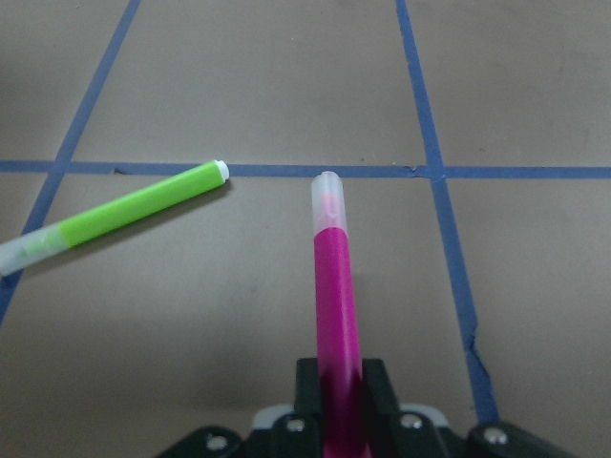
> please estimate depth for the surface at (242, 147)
29.5 centimetres.
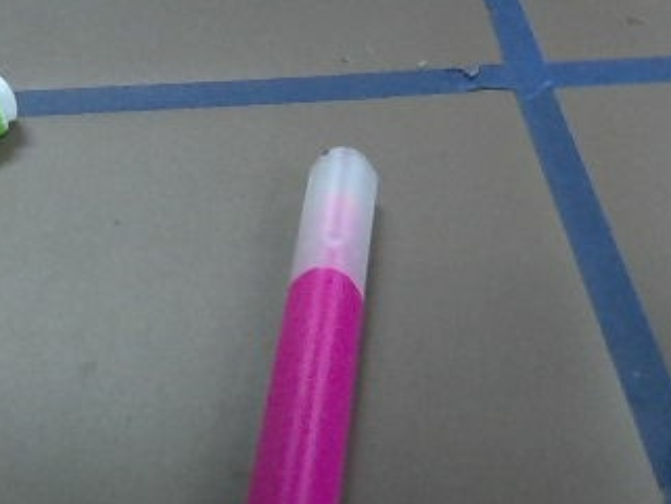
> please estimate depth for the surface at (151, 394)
18.9 centimetres.
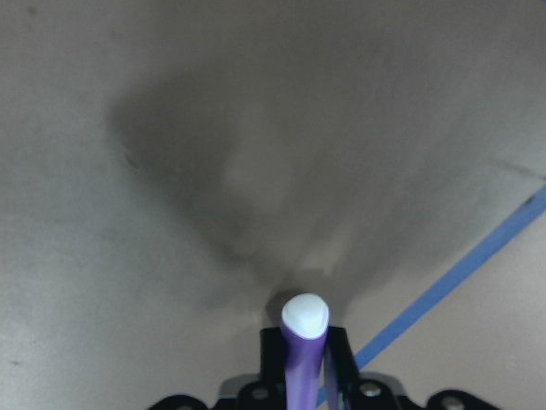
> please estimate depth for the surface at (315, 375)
12.4 centimetres.
